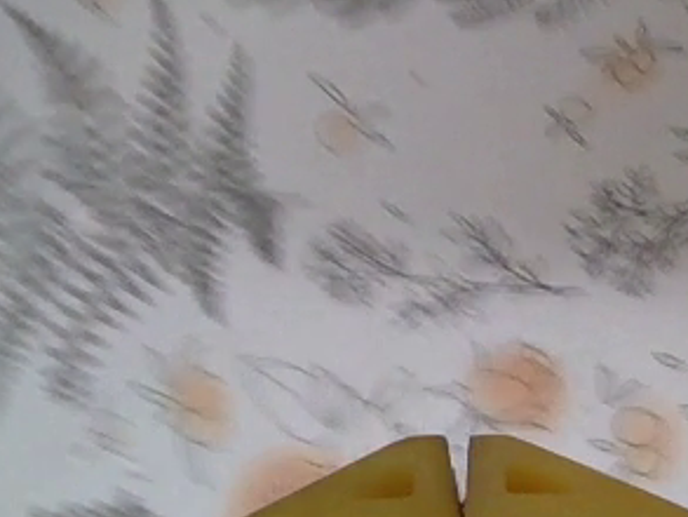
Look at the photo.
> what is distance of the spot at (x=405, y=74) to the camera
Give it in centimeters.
~19.5 cm.
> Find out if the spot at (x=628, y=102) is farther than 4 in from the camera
Yes.
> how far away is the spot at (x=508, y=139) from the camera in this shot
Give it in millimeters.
~188 mm.
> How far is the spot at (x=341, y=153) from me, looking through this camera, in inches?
~7.9 in.
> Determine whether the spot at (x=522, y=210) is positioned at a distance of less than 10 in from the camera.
Yes.
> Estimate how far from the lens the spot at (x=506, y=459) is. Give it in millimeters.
~87 mm.
